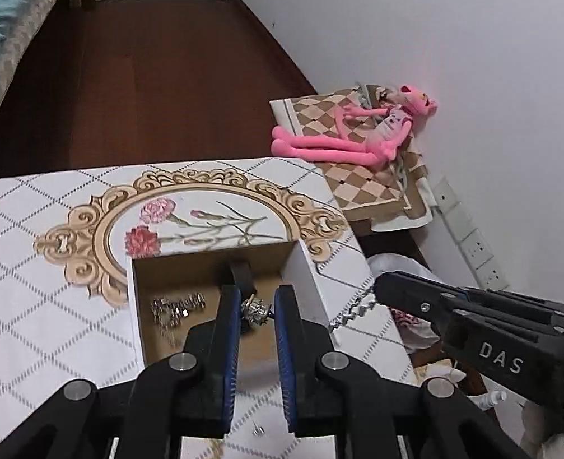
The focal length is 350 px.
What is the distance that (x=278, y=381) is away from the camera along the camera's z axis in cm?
34.0

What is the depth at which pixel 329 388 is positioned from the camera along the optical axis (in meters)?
0.076

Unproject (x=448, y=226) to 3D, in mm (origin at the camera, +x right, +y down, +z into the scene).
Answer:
(473, -3, 898)

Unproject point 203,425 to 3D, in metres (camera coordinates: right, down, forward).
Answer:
(-0.016, 0.043, 0.065)

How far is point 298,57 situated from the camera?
4.788ft

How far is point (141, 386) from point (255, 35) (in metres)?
2.043

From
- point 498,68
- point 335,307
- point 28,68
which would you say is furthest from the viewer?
point 28,68

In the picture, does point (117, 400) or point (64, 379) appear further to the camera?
point (64, 379)

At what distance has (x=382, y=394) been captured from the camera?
6.9 centimetres

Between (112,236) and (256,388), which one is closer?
(256,388)

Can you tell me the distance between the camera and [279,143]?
87.2 cm

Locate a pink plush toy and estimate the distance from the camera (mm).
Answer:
(364, 138), 1004 mm

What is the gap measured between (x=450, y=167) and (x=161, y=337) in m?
0.841

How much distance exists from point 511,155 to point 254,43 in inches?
59.12

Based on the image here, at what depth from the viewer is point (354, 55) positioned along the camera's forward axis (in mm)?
1115

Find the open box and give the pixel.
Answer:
[308,273]

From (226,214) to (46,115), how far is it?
1058 mm

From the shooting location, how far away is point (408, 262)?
90.3 centimetres

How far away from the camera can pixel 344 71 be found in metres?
1.190
